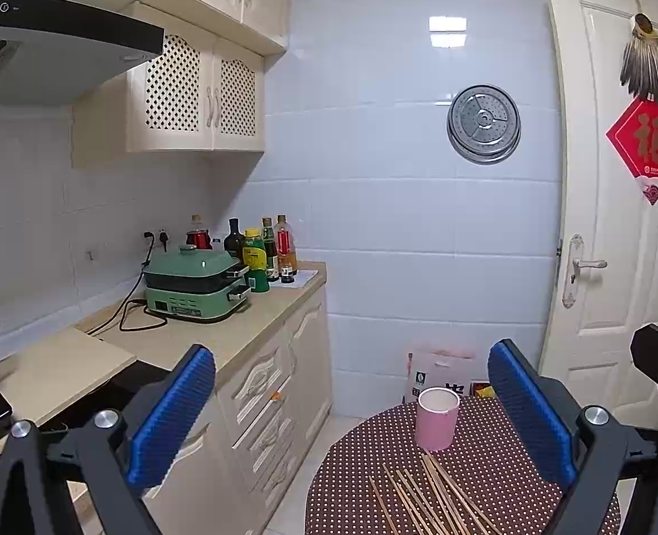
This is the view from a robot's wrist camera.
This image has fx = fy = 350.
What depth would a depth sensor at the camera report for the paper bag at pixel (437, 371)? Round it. It's about 124 cm away.
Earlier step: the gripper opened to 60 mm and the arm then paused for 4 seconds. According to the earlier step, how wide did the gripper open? The gripper opened to 60 mm.
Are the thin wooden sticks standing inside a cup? No, the sticks are lying on the round table.
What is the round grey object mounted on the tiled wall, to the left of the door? A round vent cover
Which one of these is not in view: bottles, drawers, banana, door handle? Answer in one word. Banana
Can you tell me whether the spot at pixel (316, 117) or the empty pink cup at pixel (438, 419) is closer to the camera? the empty pink cup at pixel (438, 419)
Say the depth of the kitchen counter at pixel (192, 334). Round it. Looks like 93 cm.
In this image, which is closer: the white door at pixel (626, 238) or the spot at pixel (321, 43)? The white door at pixel (626, 238).
